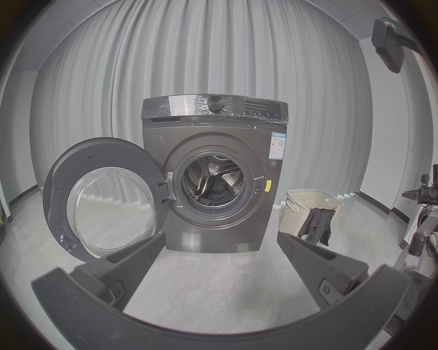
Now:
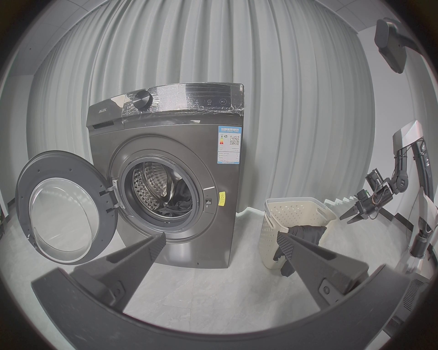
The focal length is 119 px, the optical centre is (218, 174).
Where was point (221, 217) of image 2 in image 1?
[264, 201]
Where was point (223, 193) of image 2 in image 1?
[269, 181]
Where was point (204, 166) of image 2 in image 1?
[258, 160]
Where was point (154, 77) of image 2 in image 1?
[183, 79]
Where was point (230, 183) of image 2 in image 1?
[275, 174]
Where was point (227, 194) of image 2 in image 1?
[272, 182]
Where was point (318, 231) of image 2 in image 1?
[330, 213]
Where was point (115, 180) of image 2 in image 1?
[170, 172]
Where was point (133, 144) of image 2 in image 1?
[199, 140]
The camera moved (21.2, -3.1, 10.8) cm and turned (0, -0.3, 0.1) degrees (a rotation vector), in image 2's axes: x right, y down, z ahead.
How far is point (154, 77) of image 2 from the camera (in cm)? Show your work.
In image 1: (183, 79)
Lens distortion: too large to triangulate
Depth ≈ 70.0 cm
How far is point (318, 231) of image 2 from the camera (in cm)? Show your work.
In image 1: (330, 213)
Lens distortion: too large to triangulate
Depth ≈ 41.2 cm
